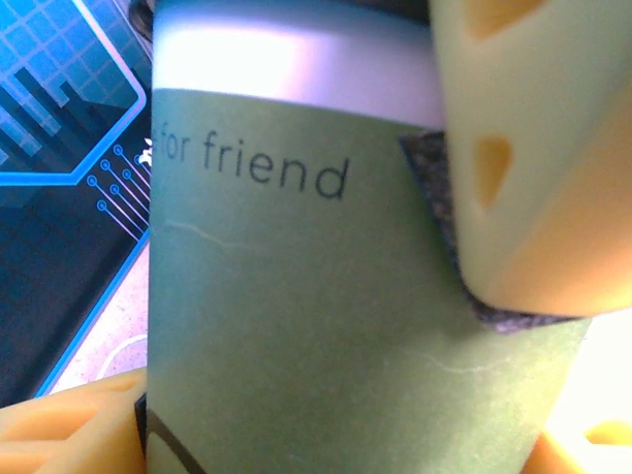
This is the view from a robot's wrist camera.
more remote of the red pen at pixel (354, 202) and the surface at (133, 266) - no red pen in view
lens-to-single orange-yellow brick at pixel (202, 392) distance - single orange-yellow brick not visible
dist the surface at (72, 30) to the takeout coffee at pixel (329, 333) - 74 centimetres
